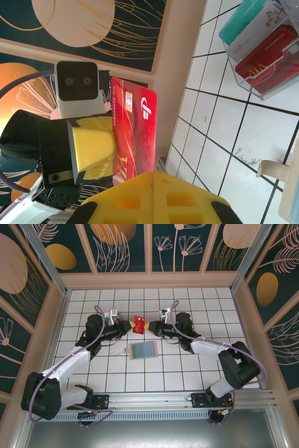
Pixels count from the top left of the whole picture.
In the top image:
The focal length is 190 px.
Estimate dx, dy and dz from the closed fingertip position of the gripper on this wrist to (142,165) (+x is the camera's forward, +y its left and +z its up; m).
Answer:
(0.002, 0.005, 0.008)

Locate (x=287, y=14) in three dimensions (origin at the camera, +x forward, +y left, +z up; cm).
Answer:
(21.8, -16.4, 11.8)

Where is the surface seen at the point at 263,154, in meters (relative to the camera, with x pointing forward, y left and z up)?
(0.274, -0.171, -0.060)

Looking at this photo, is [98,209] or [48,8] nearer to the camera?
[98,209]

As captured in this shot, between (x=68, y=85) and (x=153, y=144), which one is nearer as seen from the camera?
(x=153, y=144)

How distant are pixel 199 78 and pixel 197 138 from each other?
0.172m

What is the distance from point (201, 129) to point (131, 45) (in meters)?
0.378

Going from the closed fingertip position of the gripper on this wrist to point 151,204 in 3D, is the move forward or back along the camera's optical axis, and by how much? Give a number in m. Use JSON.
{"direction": "back", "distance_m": 0.031}

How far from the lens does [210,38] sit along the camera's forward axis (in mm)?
498

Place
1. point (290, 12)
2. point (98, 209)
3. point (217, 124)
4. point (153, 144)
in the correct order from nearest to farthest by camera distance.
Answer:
point (98, 209), point (153, 144), point (290, 12), point (217, 124)

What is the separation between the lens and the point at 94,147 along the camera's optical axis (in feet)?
0.435

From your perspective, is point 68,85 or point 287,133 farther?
point 287,133

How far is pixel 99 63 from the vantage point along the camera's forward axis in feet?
2.070

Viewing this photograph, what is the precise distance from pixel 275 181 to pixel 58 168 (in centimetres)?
27.3

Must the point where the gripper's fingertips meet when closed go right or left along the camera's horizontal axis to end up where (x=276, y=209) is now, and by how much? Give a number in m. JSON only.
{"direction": "right", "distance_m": 0.165}

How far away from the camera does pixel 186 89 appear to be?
1.965ft

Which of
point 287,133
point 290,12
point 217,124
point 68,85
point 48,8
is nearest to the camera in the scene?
point 68,85

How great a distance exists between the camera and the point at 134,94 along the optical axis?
9.4cm

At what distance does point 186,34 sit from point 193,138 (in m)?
0.377

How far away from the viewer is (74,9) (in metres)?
0.587

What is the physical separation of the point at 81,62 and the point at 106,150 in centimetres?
11.0

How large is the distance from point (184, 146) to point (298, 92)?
0.342 m

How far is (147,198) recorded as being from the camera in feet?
0.216

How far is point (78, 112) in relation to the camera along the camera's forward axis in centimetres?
20.0

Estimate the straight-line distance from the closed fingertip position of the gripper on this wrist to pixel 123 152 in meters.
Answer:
0.033

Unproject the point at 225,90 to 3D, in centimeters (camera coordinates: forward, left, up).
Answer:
(39.5, -16.3, 5.0)

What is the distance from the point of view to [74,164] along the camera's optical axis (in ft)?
0.476
